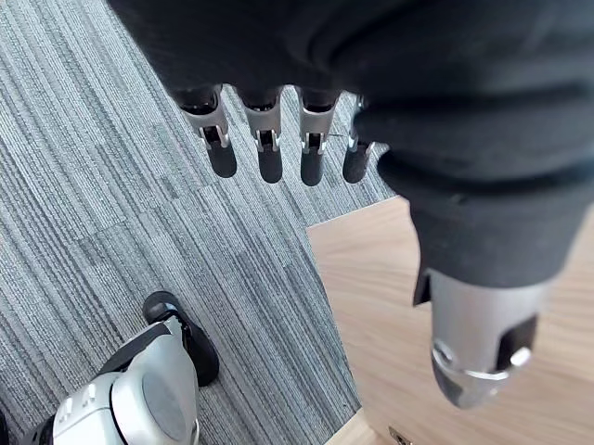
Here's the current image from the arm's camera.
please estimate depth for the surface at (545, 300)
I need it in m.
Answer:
0.205 meters.
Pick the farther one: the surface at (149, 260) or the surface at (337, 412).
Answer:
It's the surface at (337, 412).
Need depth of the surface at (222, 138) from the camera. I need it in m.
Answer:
0.138 meters from the camera.
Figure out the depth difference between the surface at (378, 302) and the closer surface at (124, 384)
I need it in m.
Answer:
The gap is 0.176 meters.
